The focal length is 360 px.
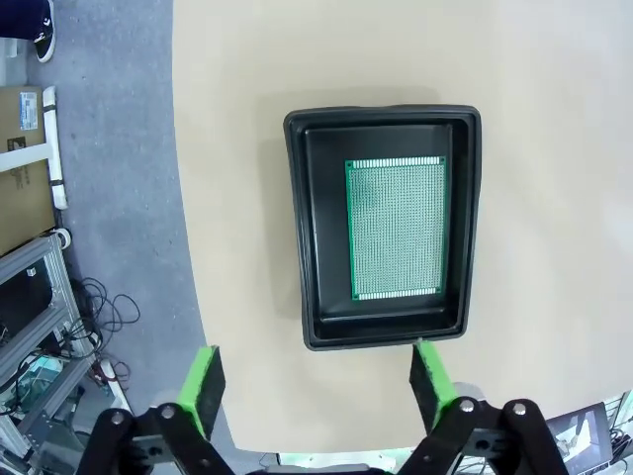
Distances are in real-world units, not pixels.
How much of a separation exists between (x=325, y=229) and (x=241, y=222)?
0.068m

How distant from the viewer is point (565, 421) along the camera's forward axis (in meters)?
0.548

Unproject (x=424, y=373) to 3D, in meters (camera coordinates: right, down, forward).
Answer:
(0.039, 0.047, 0.116)

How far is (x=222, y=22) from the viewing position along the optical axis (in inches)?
8.92

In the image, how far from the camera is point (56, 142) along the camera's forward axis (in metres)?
1.057

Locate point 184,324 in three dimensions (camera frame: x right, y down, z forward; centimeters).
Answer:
(-53.3, 33.3, 134.2)

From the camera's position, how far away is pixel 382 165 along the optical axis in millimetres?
263

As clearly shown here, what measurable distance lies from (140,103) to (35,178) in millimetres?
522

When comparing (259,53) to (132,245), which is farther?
(132,245)

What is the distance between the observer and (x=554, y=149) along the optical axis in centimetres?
25.5

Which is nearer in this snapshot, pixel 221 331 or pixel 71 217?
pixel 221 331

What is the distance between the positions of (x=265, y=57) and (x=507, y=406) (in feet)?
0.843

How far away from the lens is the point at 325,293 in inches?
11.84

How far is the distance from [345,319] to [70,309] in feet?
4.425

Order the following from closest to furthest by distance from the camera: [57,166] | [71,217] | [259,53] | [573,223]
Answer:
1. [259,53]
2. [573,223]
3. [57,166]
4. [71,217]

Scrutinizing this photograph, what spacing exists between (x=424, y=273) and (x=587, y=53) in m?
0.262

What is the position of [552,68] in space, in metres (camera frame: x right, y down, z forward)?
(0.203, -0.148, 0.230)

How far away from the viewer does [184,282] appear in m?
1.275

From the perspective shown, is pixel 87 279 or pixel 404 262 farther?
pixel 87 279

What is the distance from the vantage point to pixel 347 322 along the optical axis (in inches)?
11.99

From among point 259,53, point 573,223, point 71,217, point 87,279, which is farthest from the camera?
point 87,279

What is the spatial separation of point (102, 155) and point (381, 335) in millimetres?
1238

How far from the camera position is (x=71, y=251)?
4.079 ft
